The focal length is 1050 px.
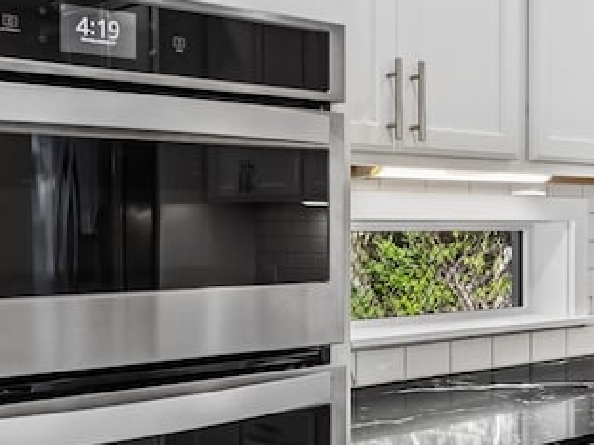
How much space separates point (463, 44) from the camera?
214 centimetres

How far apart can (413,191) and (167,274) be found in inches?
50.1

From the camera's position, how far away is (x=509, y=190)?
8.70 ft

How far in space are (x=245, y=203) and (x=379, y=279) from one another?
1208 millimetres

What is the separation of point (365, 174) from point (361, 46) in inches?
14.6

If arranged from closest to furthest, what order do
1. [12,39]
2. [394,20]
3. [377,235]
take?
[12,39]
[394,20]
[377,235]

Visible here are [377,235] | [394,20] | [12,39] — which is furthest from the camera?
[377,235]

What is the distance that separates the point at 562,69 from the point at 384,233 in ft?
1.83

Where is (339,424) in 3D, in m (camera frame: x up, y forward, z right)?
(-0.28, 1.43, 0.06)

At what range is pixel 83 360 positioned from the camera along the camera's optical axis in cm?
119

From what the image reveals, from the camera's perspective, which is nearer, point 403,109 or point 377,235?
point 403,109

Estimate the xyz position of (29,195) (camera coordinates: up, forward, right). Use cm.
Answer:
(3, 114, -29)

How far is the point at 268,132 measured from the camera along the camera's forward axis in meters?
1.34

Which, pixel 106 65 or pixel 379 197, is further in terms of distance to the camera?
pixel 379 197

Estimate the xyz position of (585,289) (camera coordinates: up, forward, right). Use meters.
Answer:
(-0.18, 2.81, 0.78)

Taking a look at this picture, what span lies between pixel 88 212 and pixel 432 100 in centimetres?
106

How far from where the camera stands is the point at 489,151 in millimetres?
2192

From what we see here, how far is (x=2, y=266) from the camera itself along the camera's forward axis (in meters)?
1.13

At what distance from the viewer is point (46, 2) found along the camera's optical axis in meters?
1.16

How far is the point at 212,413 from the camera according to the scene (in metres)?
1.28

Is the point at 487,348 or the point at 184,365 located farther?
the point at 487,348

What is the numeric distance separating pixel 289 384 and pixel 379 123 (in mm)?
783

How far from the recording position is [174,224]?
1250 mm
